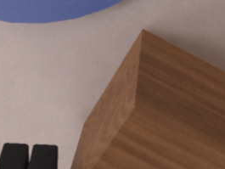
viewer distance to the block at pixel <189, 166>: 0.063 m.
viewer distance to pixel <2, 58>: 0.096 m.
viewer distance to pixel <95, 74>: 0.095 m.
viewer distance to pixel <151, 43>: 0.083 m.
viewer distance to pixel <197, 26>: 0.086 m.
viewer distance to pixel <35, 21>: 0.085 m.
